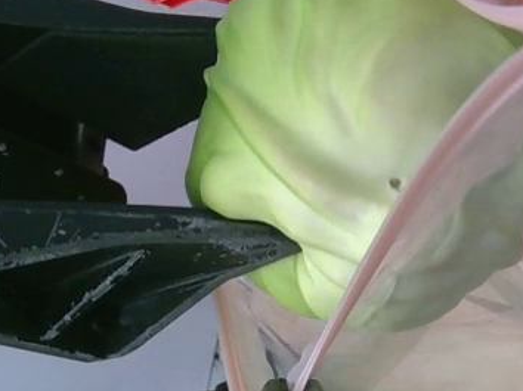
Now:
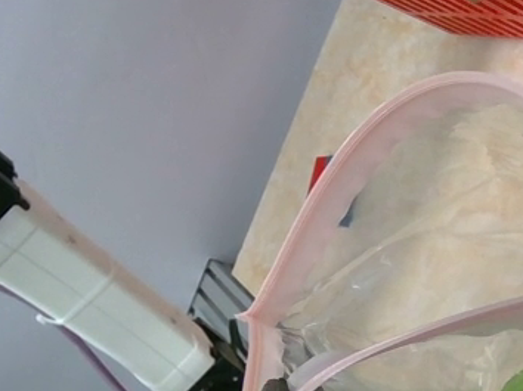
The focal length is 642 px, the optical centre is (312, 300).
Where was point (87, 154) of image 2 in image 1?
hidden
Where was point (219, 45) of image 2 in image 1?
hidden
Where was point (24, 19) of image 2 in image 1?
hidden
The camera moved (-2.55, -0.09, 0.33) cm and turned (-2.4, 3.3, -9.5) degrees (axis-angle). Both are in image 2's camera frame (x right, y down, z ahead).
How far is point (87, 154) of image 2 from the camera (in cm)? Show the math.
In image 1: hidden, so can't triangulate
Estimated depth: about 72.3 cm
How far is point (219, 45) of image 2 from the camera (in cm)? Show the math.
In image 1: hidden, so can't triangulate
Estimated depth: about 74.0 cm
